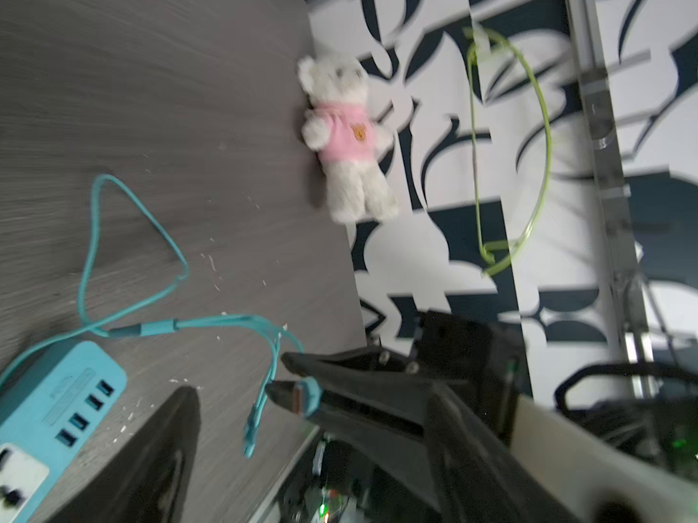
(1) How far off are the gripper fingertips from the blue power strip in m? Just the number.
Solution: 0.200
